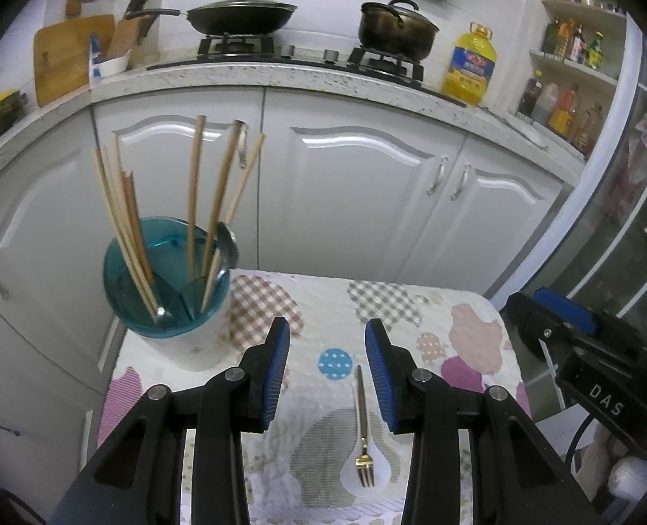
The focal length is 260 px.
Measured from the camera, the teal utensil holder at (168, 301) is 22.5 centimeters away.
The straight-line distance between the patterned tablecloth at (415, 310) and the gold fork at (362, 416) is 18.0 centimeters.
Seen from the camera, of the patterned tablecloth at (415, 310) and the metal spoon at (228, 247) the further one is the patterned tablecloth.
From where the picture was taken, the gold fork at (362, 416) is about 25.6 centimeters away.
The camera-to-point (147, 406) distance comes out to 5.8 centimeters.
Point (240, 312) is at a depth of 32.7 centimeters.
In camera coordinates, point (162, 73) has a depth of 33.6 centimeters.
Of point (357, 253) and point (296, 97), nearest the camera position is point (296, 97).
